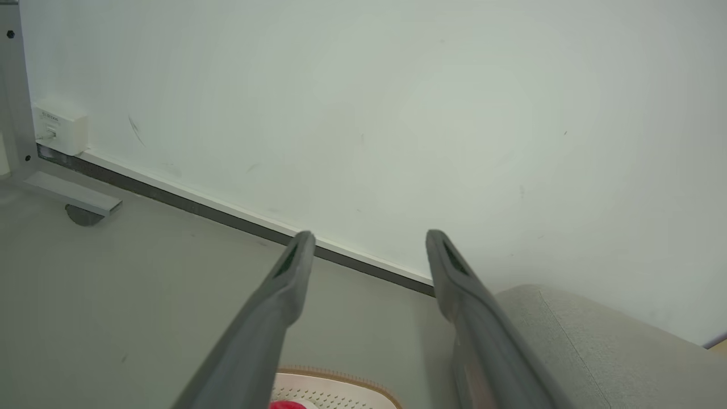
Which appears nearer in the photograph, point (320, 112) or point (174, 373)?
point (174, 373)

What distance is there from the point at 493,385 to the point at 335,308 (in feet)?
2.269

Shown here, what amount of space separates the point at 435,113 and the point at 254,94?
386 millimetres

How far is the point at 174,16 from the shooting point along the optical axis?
1.614 ft

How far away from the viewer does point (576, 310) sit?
535 mm

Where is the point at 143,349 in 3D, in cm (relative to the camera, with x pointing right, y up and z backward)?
(-37.7, -22.6, -45.7)

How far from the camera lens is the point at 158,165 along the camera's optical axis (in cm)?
65.2

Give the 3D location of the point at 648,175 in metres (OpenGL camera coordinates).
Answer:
(0.734, 0.110, -0.687)

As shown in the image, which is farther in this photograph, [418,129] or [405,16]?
[418,129]

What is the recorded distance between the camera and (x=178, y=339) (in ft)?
1.616

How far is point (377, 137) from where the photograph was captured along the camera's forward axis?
2.059 feet

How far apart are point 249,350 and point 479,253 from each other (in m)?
0.854

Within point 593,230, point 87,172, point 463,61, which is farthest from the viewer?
point 593,230

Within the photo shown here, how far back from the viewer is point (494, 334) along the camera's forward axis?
6.6 cm

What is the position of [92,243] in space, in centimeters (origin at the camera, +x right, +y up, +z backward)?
(-55.8, -5.4, -54.3)

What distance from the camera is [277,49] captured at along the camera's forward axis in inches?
20.76

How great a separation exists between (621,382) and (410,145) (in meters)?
0.568

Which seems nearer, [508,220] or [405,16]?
[405,16]

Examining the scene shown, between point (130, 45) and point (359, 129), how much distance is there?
1.570 feet

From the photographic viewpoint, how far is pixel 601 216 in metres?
0.760

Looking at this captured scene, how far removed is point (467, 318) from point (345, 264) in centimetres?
77.7

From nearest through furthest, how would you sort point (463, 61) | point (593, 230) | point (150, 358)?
point (150, 358) < point (463, 61) < point (593, 230)

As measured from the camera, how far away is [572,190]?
0.711 metres
